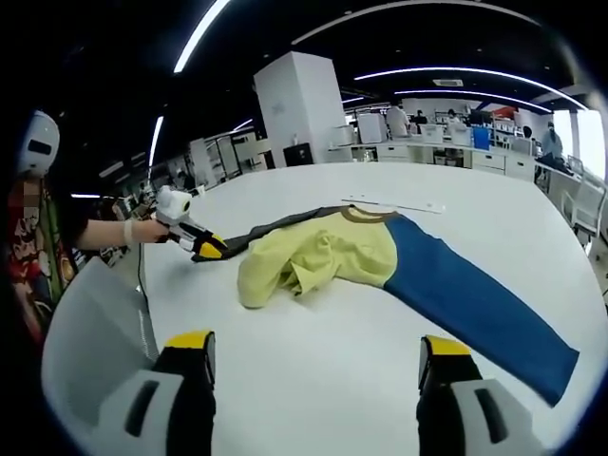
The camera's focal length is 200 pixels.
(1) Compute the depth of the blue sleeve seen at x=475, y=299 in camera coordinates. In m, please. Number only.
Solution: 0.2
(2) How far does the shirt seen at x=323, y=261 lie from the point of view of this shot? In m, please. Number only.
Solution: 0.3
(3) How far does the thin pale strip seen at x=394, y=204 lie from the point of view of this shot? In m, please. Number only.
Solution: 0.5
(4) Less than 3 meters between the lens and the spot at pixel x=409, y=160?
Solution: yep
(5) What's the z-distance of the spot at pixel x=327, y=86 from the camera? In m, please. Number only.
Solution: 2.6
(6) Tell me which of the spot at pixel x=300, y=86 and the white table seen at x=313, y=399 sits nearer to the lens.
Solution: white table seen at x=313, y=399
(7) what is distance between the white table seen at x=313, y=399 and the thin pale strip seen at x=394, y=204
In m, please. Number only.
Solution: 0.5
